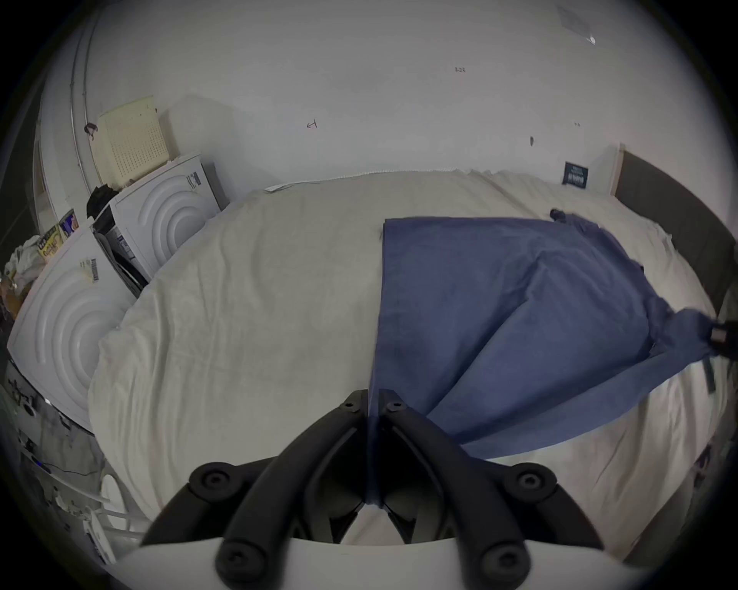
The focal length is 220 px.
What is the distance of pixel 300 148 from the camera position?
2.734ft

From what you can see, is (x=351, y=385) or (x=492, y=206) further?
(x=492, y=206)

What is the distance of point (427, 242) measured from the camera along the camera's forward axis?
33.0 centimetres

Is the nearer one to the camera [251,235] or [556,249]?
[556,249]

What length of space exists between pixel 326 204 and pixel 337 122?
499mm

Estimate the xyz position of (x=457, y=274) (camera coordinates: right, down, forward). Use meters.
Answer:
(0.114, -0.027, 0.268)

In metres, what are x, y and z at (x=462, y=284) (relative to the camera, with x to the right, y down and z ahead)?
(0.115, -0.013, 0.254)

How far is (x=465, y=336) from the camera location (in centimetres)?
20.6

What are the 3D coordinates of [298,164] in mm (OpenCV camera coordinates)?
(-337, -623, 890)

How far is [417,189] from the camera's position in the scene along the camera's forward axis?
0.597m

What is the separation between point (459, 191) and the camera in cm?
56.6

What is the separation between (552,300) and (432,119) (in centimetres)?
86.2

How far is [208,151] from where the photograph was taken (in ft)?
2.675

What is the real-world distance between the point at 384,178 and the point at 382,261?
1.685 feet

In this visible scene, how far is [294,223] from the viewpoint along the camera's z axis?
20.47 inches

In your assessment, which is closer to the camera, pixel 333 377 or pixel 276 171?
pixel 333 377

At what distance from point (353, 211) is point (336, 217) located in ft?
0.159

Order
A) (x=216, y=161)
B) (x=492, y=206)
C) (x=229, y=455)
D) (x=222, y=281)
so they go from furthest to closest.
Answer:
(x=216, y=161), (x=492, y=206), (x=222, y=281), (x=229, y=455)

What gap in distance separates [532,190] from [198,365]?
0.993 metres

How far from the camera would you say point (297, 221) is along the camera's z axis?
526mm

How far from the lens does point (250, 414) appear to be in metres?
0.204

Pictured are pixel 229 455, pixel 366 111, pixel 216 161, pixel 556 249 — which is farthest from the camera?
pixel 216 161

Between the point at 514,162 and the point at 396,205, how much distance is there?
0.722 meters
